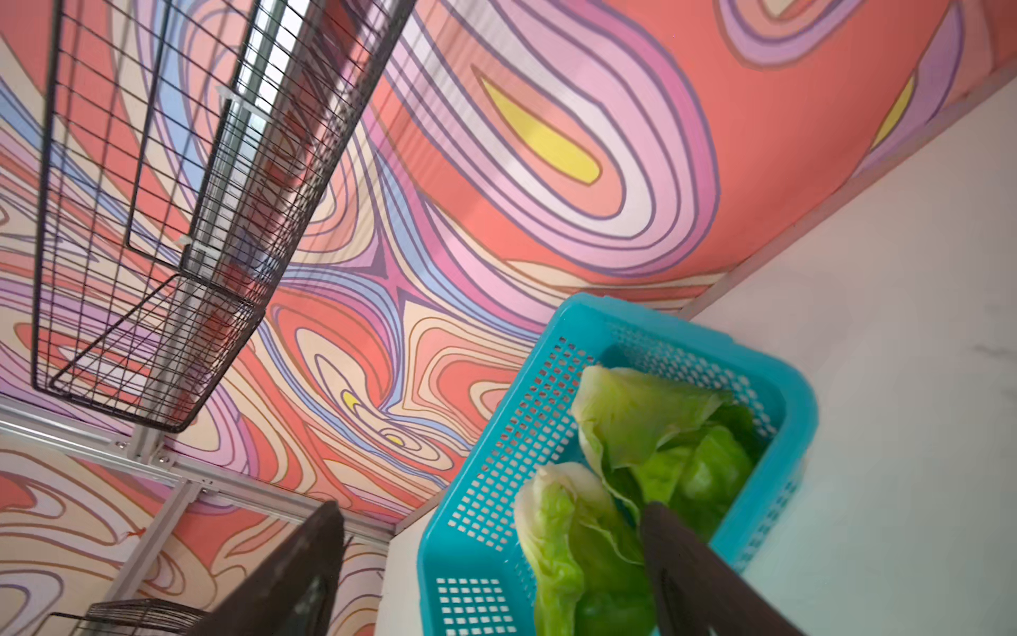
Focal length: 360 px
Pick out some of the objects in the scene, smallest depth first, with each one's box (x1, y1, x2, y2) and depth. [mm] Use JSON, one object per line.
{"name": "green lettuce", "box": [572, 366, 762, 541], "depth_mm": 240}
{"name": "green lettuce", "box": [514, 463, 655, 636], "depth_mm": 245}
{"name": "black wire basket", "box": [32, 0, 413, 433], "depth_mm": 339}
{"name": "turquoise plastic basket", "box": [418, 294, 817, 636], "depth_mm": 410}

